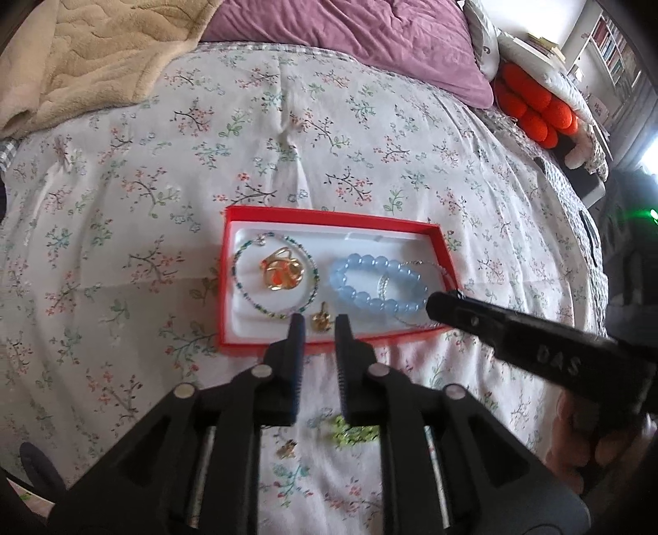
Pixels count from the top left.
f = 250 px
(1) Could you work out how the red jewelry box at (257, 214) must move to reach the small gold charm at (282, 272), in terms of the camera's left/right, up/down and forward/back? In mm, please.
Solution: right: 19, down: 39 and back: 7
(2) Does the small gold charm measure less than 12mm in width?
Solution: No.
